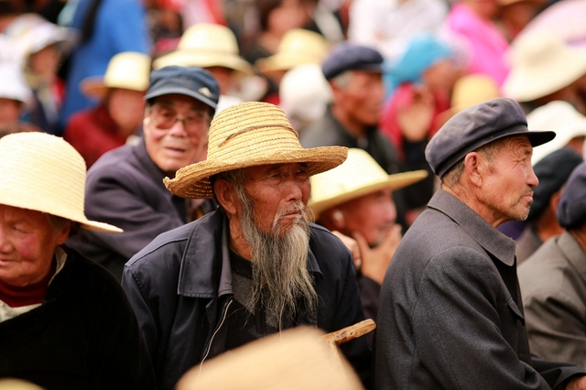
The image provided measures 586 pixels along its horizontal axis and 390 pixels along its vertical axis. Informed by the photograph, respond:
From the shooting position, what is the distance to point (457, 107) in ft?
55.8

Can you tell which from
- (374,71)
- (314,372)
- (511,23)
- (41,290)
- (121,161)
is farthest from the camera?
(511,23)

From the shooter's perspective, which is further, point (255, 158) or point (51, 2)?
point (51, 2)

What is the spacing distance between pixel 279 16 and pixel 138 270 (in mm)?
14948

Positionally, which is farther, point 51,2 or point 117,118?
point 51,2

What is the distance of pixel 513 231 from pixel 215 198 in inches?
171

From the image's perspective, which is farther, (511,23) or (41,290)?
(511,23)

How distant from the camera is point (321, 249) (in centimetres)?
852

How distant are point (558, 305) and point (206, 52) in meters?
7.30

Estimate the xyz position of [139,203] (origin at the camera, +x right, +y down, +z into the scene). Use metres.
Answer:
(-0.86, 0.05, 9.85)

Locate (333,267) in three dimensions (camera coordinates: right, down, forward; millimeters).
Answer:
(197, 352, 8461)

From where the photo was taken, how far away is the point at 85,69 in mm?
17547

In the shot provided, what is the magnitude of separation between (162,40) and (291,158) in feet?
39.9

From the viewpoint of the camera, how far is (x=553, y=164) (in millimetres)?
11250

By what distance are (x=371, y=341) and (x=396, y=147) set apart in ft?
23.3

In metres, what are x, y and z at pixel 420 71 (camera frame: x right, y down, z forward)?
(1.31, -1.26, 17.95)

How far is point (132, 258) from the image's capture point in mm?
8023

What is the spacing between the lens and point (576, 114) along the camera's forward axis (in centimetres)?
1382

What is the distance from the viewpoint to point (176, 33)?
66.7 ft

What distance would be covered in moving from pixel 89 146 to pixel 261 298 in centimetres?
761

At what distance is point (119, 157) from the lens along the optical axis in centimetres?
1023

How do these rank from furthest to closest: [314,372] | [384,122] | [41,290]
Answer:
[384,122] > [41,290] > [314,372]

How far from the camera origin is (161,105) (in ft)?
34.3
